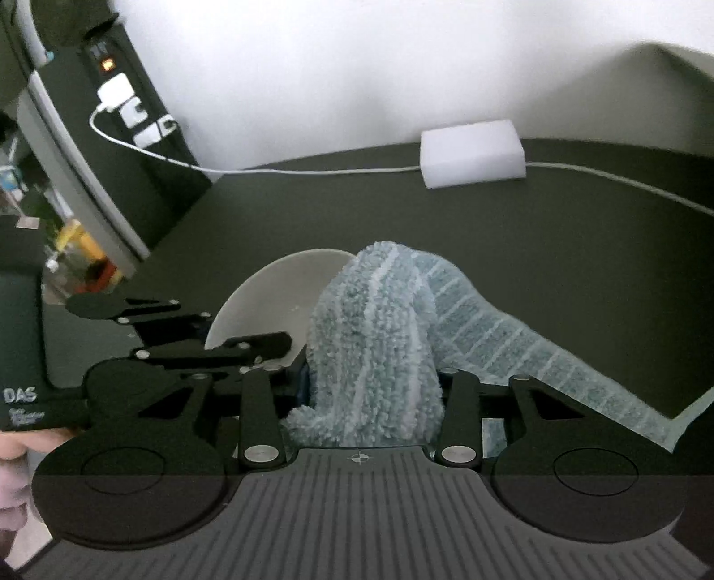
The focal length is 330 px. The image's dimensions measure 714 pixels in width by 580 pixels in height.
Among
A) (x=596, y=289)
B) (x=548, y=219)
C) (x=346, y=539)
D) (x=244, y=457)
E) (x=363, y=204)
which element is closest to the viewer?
(x=346, y=539)

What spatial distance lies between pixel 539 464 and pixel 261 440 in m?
0.059

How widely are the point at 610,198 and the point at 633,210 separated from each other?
1.01 inches

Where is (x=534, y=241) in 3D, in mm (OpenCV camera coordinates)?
(132, -37, 220)

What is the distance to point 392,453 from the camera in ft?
0.204

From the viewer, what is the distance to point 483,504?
0.044 metres

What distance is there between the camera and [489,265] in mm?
220

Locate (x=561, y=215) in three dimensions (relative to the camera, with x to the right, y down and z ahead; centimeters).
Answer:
(16.7, -6.1, 23.0)

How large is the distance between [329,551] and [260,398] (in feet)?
0.173

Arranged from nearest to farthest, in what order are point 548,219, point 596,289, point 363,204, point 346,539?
point 346,539 → point 596,289 → point 548,219 → point 363,204

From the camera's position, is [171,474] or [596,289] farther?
[596,289]

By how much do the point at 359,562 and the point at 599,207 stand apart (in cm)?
29.7

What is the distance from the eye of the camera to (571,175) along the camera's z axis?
0.875 feet

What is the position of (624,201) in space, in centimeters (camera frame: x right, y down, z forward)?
(23.4, -7.9, 21.4)

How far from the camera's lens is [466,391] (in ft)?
0.290

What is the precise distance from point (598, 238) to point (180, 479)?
271 millimetres

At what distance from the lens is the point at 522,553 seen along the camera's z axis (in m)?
0.032

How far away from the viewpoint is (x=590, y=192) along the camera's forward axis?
9.39 inches

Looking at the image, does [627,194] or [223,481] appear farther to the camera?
[627,194]

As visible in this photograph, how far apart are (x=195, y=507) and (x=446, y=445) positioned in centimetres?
5.1

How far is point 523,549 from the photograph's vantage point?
0.033 meters

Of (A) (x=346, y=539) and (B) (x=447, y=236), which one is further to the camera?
(B) (x=447, y=236)

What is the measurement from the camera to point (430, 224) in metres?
0.280
